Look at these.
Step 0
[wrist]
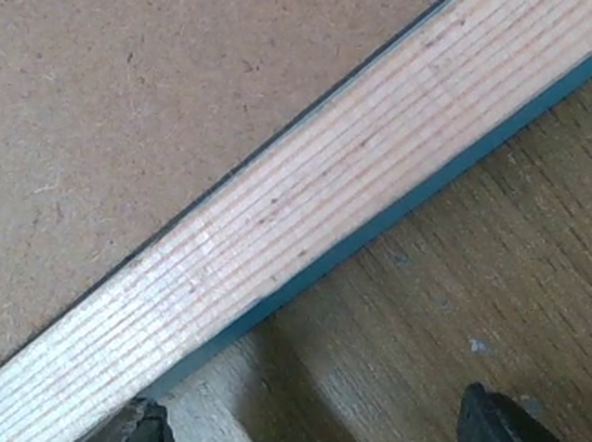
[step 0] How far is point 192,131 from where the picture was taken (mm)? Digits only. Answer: 108
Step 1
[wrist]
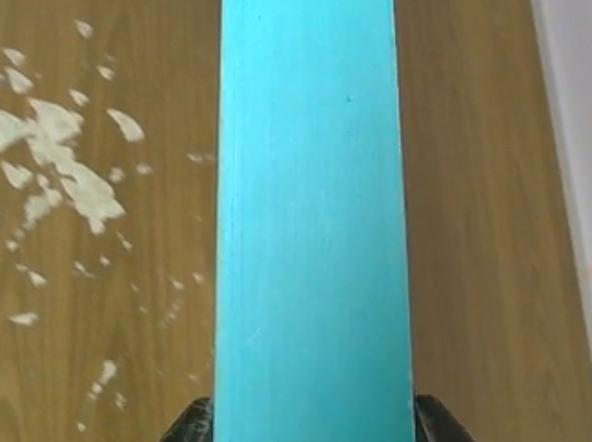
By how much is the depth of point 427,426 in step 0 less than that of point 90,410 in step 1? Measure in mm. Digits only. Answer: 329
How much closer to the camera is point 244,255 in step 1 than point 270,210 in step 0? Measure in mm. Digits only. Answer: 20
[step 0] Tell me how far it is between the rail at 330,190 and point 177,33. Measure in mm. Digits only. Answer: 34
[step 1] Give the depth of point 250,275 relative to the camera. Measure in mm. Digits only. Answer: 81
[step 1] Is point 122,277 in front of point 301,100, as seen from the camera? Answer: no
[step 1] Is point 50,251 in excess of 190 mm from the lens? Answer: yes
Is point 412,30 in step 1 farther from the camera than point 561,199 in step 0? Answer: yes
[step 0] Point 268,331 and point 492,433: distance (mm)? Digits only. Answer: 37
